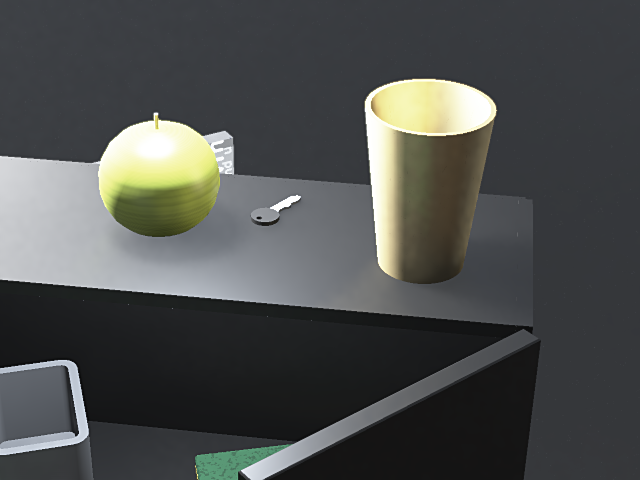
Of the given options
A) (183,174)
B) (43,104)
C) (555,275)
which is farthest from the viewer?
(43,104)

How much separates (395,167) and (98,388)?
382 millimetres

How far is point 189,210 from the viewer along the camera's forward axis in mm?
816

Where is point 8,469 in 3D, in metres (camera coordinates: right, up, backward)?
(-0.217, -0.160, -0.918)

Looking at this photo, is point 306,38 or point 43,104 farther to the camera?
point 306,38

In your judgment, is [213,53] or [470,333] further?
[213,53]

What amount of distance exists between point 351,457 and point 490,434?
0.11 m

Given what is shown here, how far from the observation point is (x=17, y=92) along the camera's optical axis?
468.5cm

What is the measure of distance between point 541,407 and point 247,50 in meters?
2.32

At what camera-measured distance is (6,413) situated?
1.01m

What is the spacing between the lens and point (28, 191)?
896 millimetres

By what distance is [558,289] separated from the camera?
11.936 feet

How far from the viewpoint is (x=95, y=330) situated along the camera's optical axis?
100.3 cm

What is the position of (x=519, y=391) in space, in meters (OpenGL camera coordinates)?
(0.116, -0.088, -0.766)

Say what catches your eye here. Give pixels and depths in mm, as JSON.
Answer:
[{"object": "key", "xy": [272, 212], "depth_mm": 870}]

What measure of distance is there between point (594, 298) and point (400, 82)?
2.90m

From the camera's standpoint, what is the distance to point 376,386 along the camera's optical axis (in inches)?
39.14

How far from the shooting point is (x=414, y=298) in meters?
0.79
